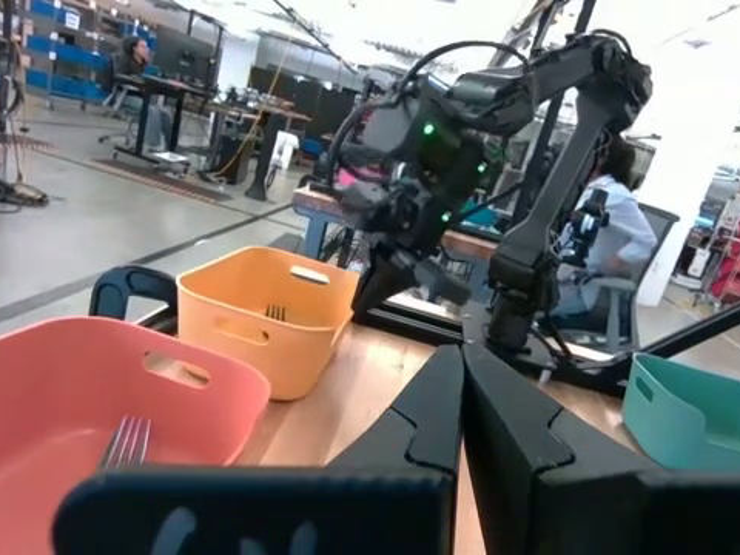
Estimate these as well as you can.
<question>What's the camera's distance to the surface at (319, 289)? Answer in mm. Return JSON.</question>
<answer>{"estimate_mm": 617}</answer>
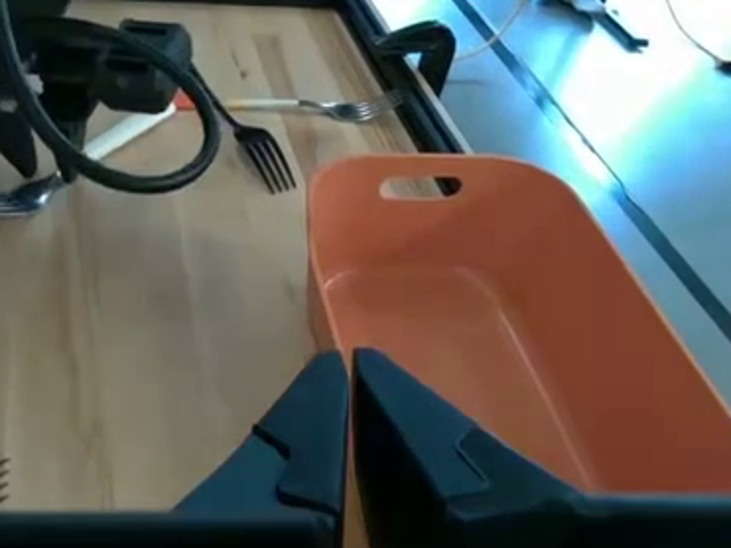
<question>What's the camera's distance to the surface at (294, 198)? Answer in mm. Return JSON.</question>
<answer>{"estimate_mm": 413}</answer>
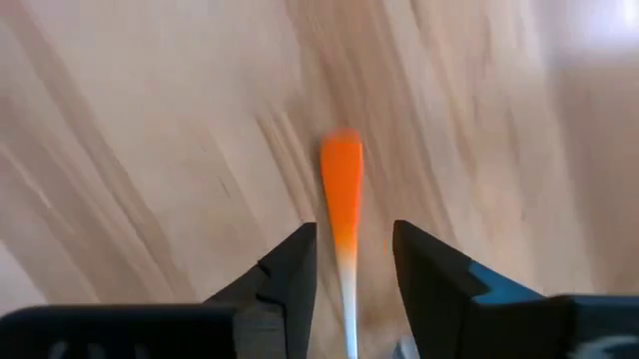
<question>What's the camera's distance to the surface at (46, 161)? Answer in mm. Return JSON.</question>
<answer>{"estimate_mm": 117}</answer>
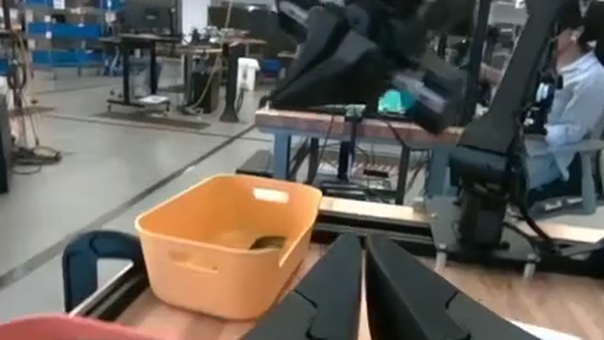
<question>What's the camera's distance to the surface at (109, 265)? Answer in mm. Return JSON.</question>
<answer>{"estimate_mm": 484}</answer>
